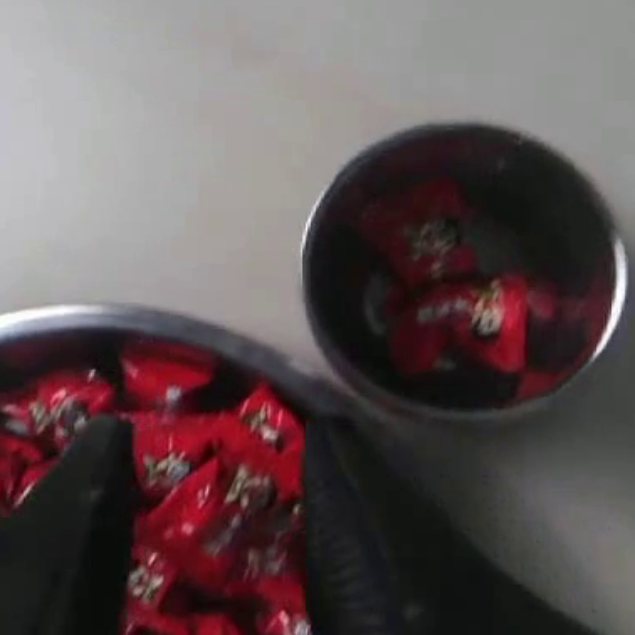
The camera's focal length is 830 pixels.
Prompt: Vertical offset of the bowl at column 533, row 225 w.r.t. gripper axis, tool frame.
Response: up: 0.7 cm

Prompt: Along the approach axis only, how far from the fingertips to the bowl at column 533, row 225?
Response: approx. 9.0 cm

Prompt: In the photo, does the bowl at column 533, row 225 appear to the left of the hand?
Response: no

